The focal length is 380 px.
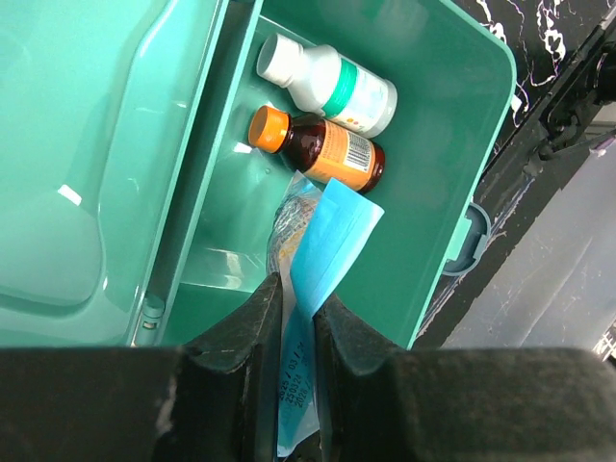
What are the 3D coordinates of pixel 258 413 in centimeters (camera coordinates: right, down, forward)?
(-0.8, 3.3, 6.9)

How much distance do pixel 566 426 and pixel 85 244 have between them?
0.177 metres

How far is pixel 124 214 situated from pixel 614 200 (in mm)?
670

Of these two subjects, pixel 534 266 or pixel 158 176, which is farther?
pixel 534 266

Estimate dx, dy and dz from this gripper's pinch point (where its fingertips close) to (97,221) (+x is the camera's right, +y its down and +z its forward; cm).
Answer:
(-8.4, -2.4, 0.8)

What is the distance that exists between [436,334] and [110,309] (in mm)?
391

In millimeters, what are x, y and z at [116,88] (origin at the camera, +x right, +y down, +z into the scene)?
(-76, -60, 154)

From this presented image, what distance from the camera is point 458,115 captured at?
0.239 meters

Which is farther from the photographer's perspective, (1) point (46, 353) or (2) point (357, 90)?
(2) point (357, 90)

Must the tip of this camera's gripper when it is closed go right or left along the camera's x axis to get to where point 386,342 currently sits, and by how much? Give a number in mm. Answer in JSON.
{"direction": "right", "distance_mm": 20}

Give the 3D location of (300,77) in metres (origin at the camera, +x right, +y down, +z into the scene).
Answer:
(0.000, -0.101, 0.244)

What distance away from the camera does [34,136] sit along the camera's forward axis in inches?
6.05

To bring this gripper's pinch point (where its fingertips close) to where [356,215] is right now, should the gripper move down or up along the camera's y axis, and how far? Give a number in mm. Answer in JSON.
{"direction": "up", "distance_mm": 24}

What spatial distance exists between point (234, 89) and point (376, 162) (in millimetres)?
159

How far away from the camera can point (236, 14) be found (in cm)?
15.0

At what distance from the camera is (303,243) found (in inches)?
4.60

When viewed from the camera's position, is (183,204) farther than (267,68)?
No

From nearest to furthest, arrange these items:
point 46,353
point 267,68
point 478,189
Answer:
point 46,353
point 267,68
point 478,189

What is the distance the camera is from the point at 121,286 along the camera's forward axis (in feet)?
0.520

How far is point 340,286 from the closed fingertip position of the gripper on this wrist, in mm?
156

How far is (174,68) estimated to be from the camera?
148 millimetres

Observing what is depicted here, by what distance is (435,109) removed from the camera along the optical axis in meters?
0.256

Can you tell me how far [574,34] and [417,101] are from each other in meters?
0.282

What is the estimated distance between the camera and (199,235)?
11.10 inches

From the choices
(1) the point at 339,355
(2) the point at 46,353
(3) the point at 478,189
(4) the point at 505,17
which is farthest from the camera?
(3) the point at 478,189

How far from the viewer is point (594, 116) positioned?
1.493 feet

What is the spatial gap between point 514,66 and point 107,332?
9.76 inches
